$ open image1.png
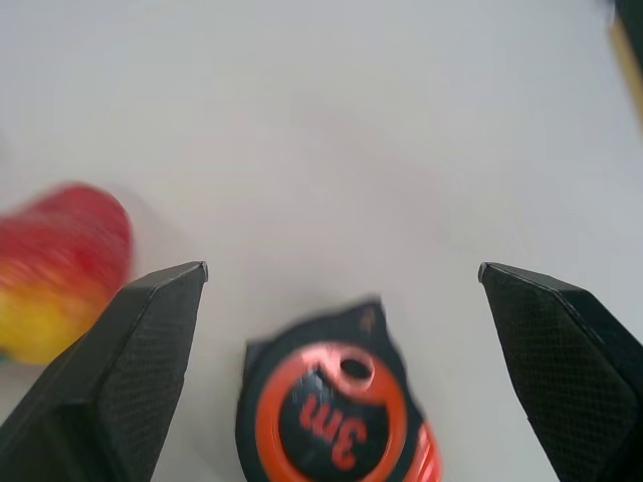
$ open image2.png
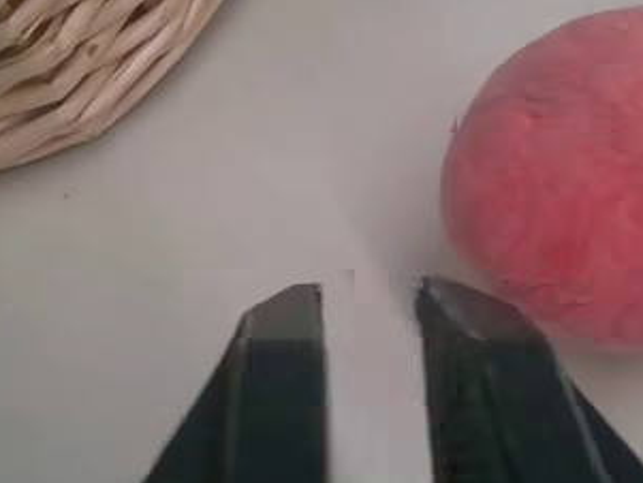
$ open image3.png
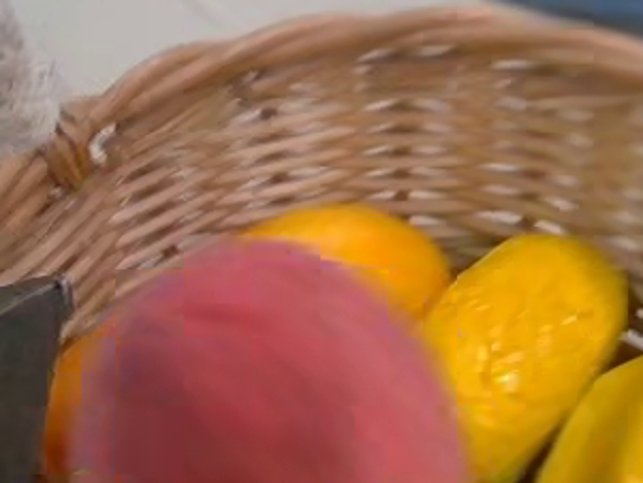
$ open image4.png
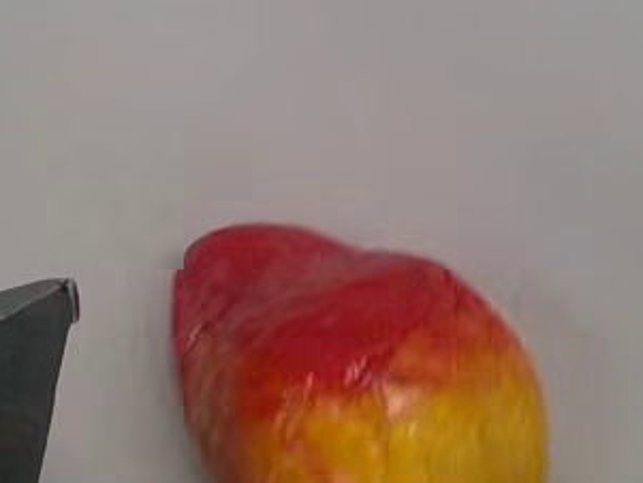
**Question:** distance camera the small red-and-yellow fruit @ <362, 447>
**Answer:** Approx. 12.3 cm

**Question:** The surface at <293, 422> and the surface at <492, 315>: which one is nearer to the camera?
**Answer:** The surface at <293, 422>

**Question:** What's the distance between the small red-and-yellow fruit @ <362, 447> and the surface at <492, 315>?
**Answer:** Approx. 3.7 cm

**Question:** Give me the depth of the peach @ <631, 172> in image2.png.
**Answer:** Approx. 13.5 cm

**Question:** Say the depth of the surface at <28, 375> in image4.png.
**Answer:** Approx. 8.6 cm

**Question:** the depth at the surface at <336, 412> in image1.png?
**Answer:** Approx. 12.0 cm

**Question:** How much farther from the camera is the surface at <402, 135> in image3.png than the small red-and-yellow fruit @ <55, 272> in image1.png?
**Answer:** 11.1 cm

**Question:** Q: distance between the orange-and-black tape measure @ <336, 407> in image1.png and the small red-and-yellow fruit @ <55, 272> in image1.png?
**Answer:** Approx. 9.4 cm

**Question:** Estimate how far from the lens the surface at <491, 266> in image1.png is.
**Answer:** Approx. 9.9 cm

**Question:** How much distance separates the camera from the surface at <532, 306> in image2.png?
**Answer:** Approx. 14.5 cm

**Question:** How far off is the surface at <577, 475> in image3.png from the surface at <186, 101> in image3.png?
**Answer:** Approx. 11.9 cm

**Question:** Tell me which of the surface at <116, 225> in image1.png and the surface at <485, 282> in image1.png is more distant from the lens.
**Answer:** The surface at <116, 225> in image1.png

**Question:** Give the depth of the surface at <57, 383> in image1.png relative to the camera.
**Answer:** Approx. 5.6 cm

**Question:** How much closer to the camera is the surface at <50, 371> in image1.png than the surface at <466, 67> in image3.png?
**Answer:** 15.6 cm

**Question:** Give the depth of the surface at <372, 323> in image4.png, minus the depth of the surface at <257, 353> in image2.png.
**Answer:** 6.1 cm

